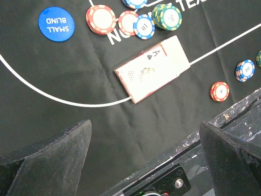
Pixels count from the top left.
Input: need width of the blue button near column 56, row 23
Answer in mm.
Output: Somewhere near 50 mm.
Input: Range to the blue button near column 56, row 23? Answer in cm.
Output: The depth is 27.2 cm.
